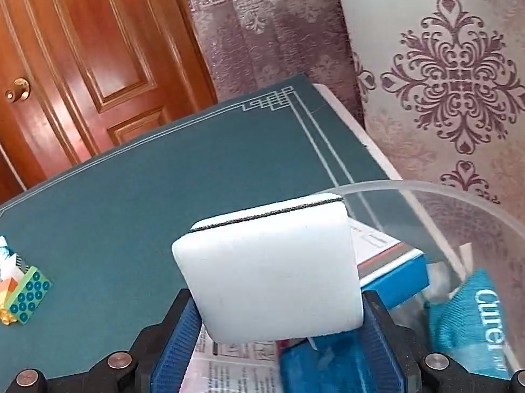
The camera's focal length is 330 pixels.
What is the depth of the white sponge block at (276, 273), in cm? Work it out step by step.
Real span ≈ 5.5 cm
Endpoints: (191, 291), (354, 257)
Apparent span = √((354 - 191)² + (291 - 257)²) = 167 px
Depth = focal length × real span / apparent span = 330 × 5.5 / 167 = 10.9 cm
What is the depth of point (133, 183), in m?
0.414
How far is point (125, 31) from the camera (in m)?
0.725
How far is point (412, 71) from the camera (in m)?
0.255
